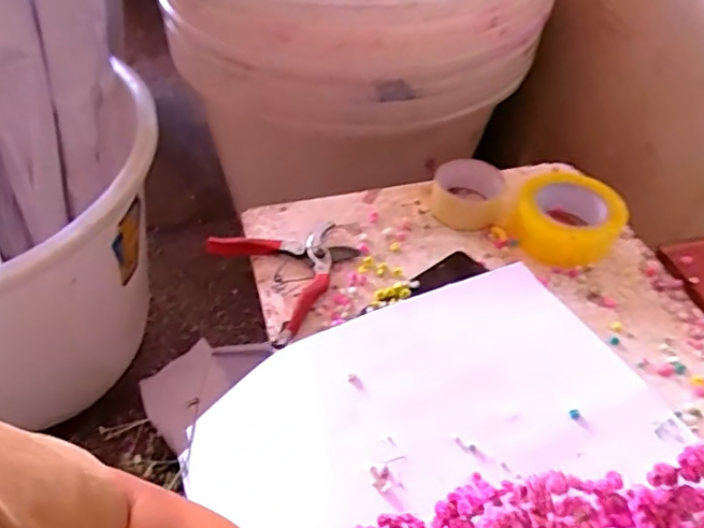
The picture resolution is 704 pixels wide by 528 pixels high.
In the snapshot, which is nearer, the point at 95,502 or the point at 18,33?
the point at 95,502

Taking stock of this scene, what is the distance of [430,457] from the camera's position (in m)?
0.557

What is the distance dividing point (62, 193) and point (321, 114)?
0.507 m

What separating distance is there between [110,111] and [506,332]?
0.802 metres

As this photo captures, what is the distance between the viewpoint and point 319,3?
0.864 meters

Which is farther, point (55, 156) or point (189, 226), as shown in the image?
point (189, 226)

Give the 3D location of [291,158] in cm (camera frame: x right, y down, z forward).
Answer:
(-11.7, -20.2, 116.3)

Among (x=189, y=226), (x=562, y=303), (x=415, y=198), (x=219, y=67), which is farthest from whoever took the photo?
(x=189, y=226)

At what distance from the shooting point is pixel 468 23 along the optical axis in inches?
36.62

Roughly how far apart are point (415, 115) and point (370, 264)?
0.395 metres

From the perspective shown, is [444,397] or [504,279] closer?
[444,397]

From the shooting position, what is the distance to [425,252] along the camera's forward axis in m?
0.757

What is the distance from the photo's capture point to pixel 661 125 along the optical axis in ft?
3.928

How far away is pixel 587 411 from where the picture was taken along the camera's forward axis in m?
0.605

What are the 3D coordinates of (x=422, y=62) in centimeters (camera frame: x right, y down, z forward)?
(10.7, -30.8, 94.8)

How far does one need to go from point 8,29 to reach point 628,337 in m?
1.039

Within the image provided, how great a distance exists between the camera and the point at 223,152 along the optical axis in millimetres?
1260

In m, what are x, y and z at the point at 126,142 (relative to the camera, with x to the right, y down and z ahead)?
(-0.413, -0.223, 1.079)

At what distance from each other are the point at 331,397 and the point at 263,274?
0.188 meters

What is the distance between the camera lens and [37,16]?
971 mm

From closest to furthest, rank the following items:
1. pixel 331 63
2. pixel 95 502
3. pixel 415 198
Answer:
1. pixel 95 502
2. pixel 415 198
3. pixel 331 63

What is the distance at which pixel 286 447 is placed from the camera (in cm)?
58.3

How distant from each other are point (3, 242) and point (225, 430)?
78.7 centimetres
